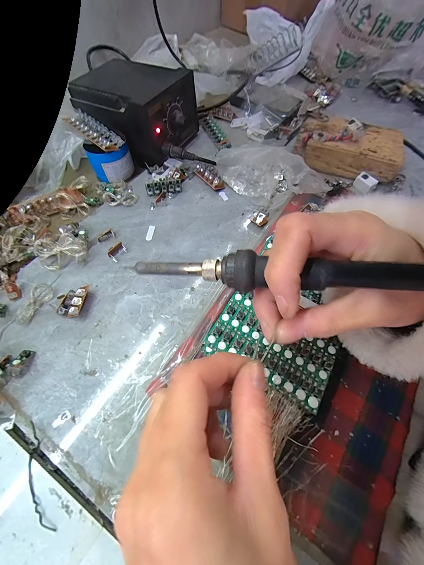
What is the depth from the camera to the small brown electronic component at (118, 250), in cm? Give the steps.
Edge pixels: (122, 243), (110, 258)
True size parallel to the image plane ≈ 2.3 cm
Size in pixels = sqrt((122 - 110)^2 + (258 - 243)^2) = 19 px
Focal length ≈ 240 px
Depth = focal length * true size / size in pixels = 240 * 2.3 / 19 = 29.1 cm
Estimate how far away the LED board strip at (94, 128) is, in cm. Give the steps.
Edge pixels: (65, 117), (117, 150)
True size parallel to the image plane ≈ 8.3 cm
Size in pixels = sqrt((117 - 65)^2 + (150 - 117)^2) = 62 px
Depth = focal length * true size / size in pixels = 240 * 8.3 / 62 = 32.1 cm
